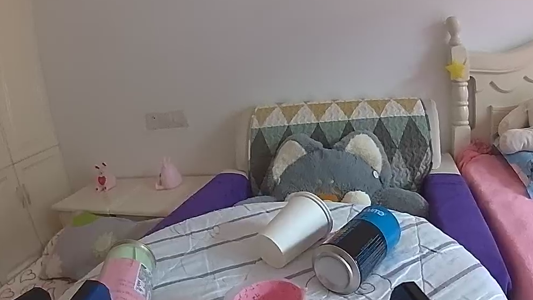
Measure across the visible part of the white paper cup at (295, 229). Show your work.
Real size ~ 11.2 cm
Edge pixels: (266, 263), (322, 200)
Apparent size = sqrt((322 - 266)**2 + (263 - 200)**2) = 84 px
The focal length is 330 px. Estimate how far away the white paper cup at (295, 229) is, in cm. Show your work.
Distance = focal length * real size / apparent size = 330 * 11.2 / 84 = 44.0 cm
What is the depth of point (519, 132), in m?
0.819
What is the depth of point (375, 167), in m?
1.010
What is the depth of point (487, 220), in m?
0.710
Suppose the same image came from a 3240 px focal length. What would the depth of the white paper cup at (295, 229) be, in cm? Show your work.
Distance = focal length * real size / apparent size = 3240 * 11.2 / 84 = 432.0 cm
